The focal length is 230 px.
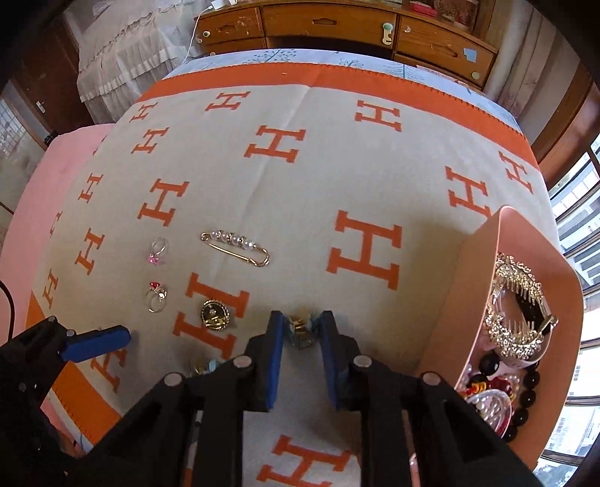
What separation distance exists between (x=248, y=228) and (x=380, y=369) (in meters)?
0.119

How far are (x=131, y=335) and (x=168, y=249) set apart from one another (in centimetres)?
7.4

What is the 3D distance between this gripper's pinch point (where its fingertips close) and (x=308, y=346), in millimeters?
15

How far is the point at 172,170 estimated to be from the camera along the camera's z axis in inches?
7.14

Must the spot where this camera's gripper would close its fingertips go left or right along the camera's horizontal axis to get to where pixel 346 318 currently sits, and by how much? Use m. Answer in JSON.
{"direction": "right", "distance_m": 0.025}

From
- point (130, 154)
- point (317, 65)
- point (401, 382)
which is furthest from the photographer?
point (317, 65)

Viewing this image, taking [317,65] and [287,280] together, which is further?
[317,65]

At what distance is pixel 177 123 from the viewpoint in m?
0.210

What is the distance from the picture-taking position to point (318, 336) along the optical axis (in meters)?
0.124

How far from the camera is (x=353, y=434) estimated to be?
103 millimetres

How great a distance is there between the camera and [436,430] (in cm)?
4.2

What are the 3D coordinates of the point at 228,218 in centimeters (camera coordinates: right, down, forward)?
(-5.2, -2.8, 15.7)

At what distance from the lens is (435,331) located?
0.119m

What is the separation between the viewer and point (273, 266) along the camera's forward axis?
14.2 cm

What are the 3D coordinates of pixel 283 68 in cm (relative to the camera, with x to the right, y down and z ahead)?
(-2.4, -26.3, 23.6)

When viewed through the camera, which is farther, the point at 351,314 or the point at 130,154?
the point at 130,154

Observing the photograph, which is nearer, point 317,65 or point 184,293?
point 184,293

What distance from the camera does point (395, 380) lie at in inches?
2.62

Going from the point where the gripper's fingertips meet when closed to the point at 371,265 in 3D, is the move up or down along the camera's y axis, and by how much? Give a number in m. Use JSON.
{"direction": "up", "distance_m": 0.032}

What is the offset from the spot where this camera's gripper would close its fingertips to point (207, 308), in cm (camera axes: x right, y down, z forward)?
(-5.9, -0.5, 0.3)

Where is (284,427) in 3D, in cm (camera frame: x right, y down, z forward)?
(-1.0, 10.0, 10.8)

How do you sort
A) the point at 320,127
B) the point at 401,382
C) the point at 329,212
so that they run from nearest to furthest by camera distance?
the point at 401,382
the point at 329,212
the point at 320,127

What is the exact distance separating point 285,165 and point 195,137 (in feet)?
0.371

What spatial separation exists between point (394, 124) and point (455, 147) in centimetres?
6.7

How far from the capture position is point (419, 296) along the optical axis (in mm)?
128

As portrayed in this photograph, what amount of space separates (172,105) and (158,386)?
0.342m

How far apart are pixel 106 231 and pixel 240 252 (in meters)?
0.158
